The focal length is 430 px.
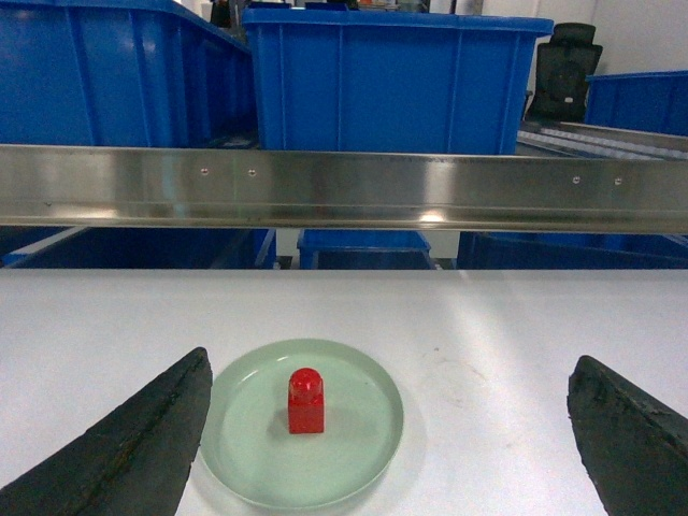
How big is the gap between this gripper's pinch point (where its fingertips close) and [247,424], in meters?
0.327

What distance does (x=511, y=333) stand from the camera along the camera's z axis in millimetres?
521

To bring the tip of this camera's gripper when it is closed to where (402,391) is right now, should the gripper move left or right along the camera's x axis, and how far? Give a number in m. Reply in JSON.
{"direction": "right", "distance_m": 0.042}

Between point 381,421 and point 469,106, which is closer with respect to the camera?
point 381,421

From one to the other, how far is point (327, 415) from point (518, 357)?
231 mm

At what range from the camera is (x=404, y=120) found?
1.706 feet

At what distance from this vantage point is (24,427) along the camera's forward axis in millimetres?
377

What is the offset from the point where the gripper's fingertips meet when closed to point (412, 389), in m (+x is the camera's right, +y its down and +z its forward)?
(0.052, 0.103, 0.333)

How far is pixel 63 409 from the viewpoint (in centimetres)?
39.6

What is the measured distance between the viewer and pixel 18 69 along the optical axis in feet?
1.537

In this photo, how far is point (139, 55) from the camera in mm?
466

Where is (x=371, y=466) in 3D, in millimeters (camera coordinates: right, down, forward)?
(16, 166, 354)

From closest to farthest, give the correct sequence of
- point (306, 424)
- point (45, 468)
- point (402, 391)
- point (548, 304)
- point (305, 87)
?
point (45, 468), point (306, 424), point (402, 391), point (305, 87), point (548, 304)

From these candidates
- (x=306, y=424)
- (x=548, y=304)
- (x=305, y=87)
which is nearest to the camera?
(x=306, y=424)

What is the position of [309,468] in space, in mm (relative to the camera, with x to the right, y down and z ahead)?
(-35, 167, 351)

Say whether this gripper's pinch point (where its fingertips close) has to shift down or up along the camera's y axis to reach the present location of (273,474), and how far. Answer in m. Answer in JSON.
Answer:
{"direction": "down", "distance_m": 0.147}

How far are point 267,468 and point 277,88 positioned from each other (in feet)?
1.317

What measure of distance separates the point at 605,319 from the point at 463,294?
183 mm

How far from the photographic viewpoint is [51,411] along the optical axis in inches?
15.49

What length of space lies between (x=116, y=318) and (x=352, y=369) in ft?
0.972

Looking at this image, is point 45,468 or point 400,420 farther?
point 400,420

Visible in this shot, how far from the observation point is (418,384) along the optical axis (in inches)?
17.33

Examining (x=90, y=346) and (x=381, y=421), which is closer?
(x=381, y=421)

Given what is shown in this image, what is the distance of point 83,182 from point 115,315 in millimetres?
167

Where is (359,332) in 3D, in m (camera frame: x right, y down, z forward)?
(0.009, 0.079, 0.509)

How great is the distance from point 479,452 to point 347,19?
45.6 cm

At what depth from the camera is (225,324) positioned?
514mm
